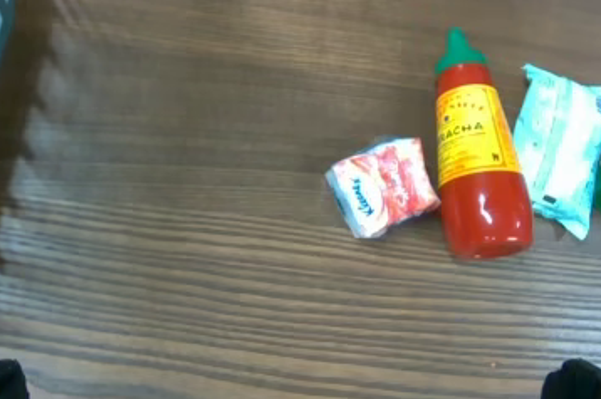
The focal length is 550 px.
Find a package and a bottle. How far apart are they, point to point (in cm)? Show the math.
Package: at (568, 109), depth ≈ 42.8 cm
Bottle: at (482, 183), depth ≈ 37.0 cm
Gap across the image ≈ 10.6 cm
Depth gap = 42.8 - 37.0 = 5.8 cm
Distance = sqrt(gap across the image^2 + depth gap^2) = sqrt(10.6^2 + 5.8^2) = 12.1 cm
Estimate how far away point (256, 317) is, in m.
0.37
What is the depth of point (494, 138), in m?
0.38
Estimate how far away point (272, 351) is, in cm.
37.0
